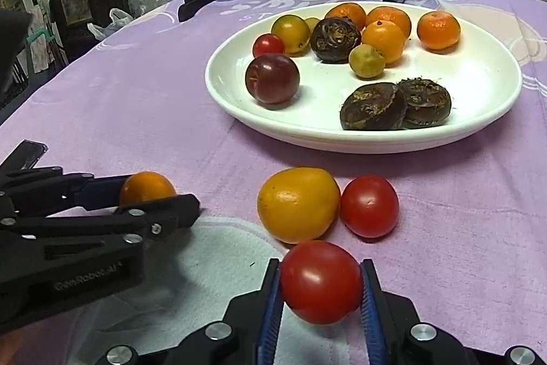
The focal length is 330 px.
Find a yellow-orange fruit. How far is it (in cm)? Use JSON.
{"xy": [298, 203], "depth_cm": 15.2}
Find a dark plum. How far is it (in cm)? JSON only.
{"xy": [273, 79], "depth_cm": 22.1}
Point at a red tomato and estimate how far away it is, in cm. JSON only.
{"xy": [321, 281], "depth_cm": 10.4}
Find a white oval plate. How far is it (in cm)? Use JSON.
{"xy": [481, 98], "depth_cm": 22.9}
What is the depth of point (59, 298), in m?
0.08
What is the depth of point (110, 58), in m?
0.38
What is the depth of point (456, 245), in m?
0.16
